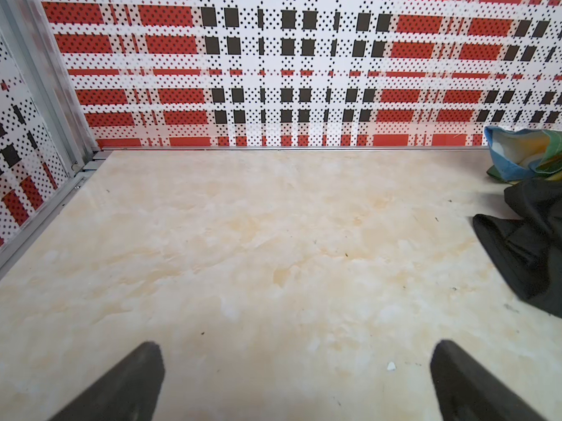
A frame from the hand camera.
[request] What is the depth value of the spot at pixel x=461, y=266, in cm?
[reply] 27.6 cm
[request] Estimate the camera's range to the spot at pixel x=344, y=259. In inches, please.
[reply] 11.1 in
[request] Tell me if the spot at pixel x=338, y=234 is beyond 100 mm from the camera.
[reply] Yes
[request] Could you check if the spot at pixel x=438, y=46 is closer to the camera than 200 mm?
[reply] No
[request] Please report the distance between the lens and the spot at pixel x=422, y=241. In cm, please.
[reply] 30.0 cm
